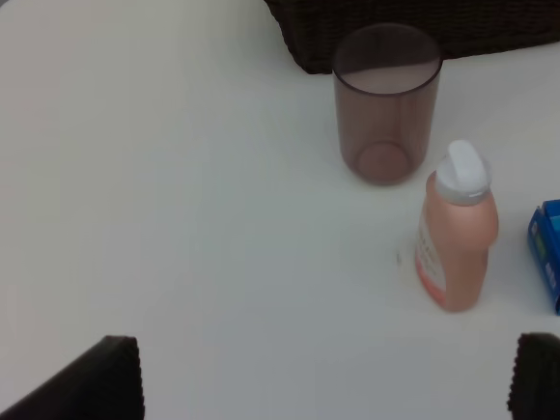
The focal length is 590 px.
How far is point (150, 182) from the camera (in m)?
0.463
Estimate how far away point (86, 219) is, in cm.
44.5
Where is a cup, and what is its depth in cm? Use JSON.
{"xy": [386, 102], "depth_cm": 36.4}
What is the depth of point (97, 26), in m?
0.580
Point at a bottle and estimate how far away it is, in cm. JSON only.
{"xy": [457, 231], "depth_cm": 31.6}
